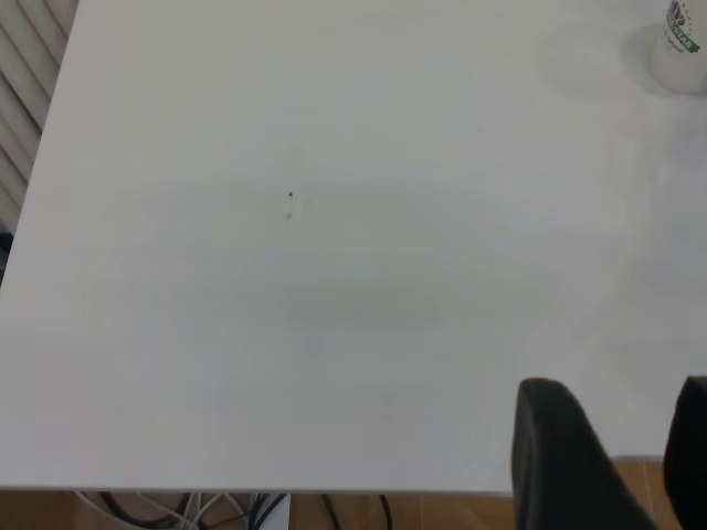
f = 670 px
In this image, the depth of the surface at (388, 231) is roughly 56cm.
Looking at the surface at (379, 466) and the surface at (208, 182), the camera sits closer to the surface at (379, 466).
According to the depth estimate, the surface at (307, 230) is 56cm from the camera.
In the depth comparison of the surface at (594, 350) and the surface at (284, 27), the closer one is the surface at (594, 350).
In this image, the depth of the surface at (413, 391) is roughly 50cm.
